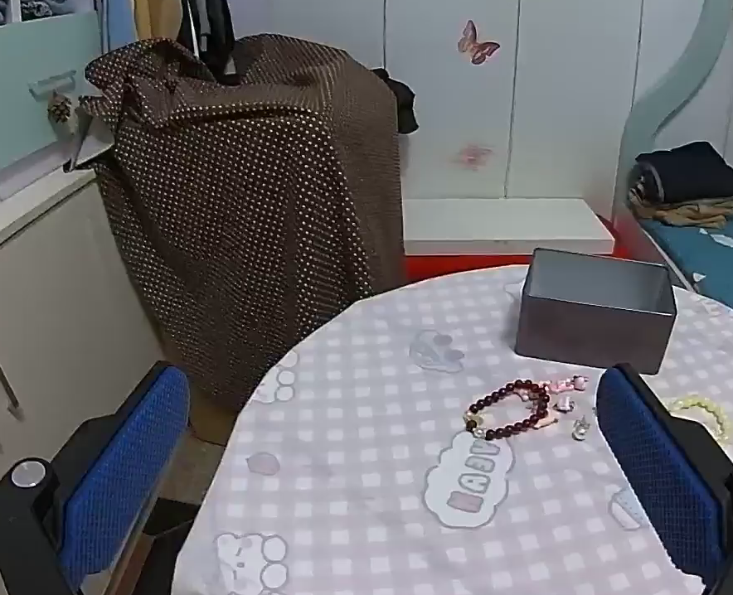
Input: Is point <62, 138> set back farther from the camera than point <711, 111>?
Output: Nope
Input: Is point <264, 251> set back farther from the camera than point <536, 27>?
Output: Nope
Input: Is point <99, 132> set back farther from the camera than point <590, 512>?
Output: Yep
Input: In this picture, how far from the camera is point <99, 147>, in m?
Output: 0.822 m
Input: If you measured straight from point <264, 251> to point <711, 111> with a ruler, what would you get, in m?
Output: 1.483 m
